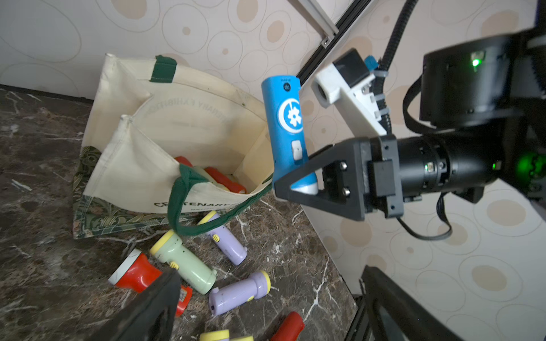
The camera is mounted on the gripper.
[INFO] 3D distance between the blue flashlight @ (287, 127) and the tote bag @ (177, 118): 0.279 m.
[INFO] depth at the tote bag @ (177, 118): 0.373 m.
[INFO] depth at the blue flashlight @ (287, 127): 0.185 m.
